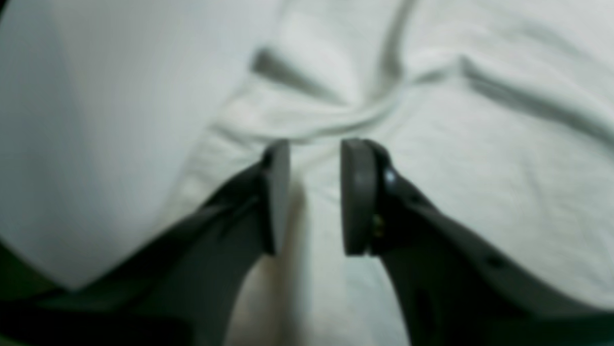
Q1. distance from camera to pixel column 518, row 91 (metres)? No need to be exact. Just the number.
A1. 0.16

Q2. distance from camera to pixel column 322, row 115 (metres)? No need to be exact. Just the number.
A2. 0.17

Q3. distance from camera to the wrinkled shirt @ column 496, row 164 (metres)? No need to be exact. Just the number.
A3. 0.17

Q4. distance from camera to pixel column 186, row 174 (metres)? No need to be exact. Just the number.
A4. 0.18

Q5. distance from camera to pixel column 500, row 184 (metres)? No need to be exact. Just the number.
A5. 0.17

